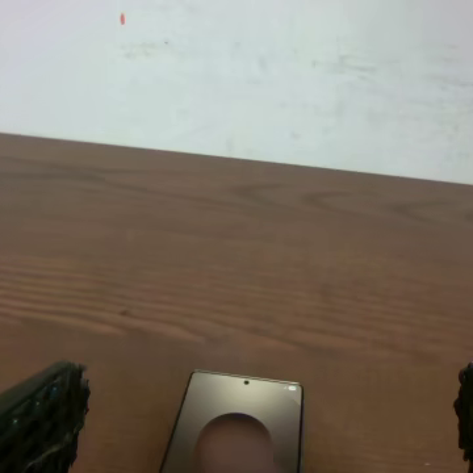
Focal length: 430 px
(1) What's the along-axis gap between the gripper tips and the phone located at (237, 434) in meters? Tell me briefly.
Solution: The phone located at (237, 434) is 0.11 m ahead.
(2) Please tell me how far I should go up or down in the gripper's own frame to center on the phone located at (237, 434). Report lengths in meters. Tell me briefly.
Solution: Estimate: 0.15 m down.
(3) Q: lateral offset of the phone located at (237, 434) from the end effector's fingertips. Report lengths in meters. Tell me briefly.
Solution: About 0.02 m to the left.
